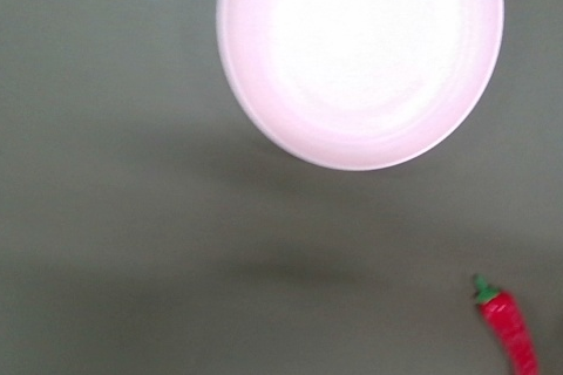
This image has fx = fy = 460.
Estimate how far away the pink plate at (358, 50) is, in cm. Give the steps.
True size: about 19.9 cm
Opposite edges: (222, 58), (496, 58)
Size in the image = 496 - 222 = 274 px
Depth = focal length * true size / size in the image = 460 * 19.9 / 274 = 33.4 cm
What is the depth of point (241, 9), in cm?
31.4
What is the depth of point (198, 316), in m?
0.406
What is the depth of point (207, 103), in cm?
34.9
